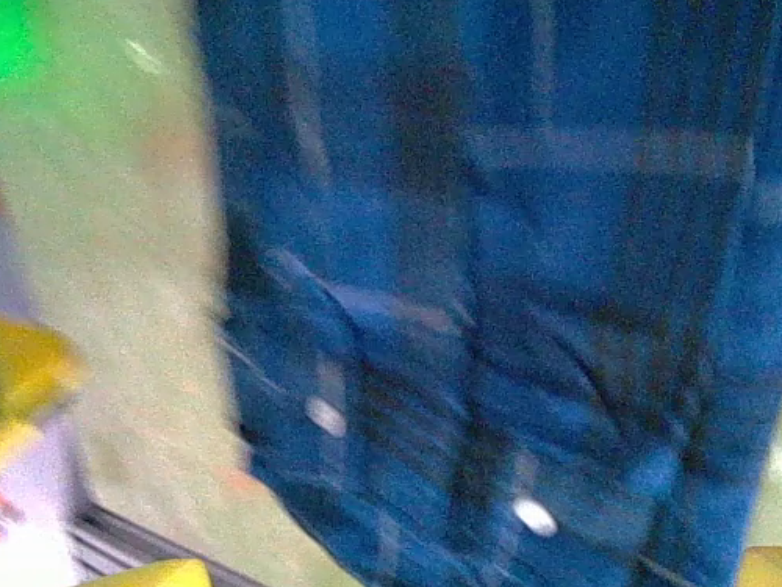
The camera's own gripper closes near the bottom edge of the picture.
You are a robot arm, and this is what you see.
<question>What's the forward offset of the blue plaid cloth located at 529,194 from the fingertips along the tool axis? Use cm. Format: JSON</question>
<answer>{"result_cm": 12.0}</answer>
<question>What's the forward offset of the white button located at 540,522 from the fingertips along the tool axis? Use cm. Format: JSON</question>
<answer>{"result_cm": 10.5}</answer>
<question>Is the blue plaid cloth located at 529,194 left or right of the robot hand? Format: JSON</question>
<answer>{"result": "right"}</answer>
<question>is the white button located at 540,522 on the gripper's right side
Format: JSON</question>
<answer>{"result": true}</answer>
